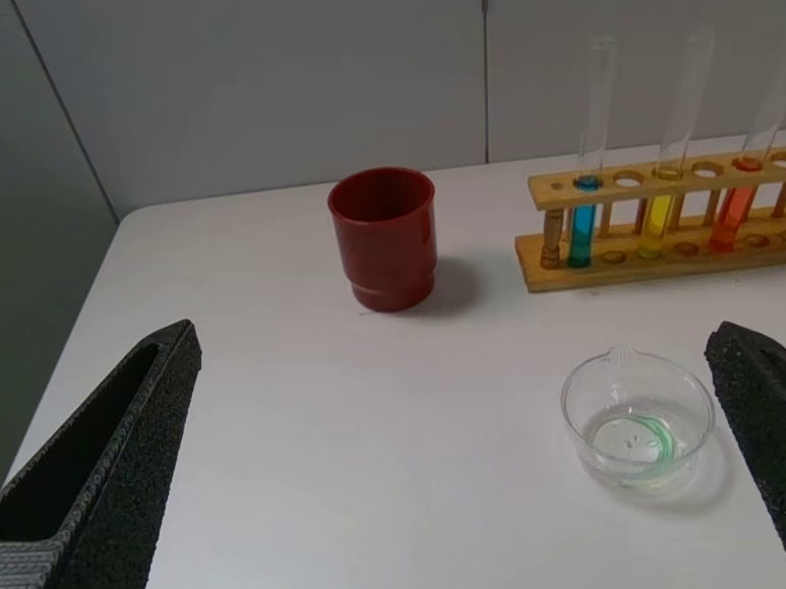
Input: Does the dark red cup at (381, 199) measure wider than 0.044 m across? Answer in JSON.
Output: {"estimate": true}
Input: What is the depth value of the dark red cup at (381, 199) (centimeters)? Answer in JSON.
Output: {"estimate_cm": 53.8}
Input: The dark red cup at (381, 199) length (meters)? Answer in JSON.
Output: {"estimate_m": 0.115}
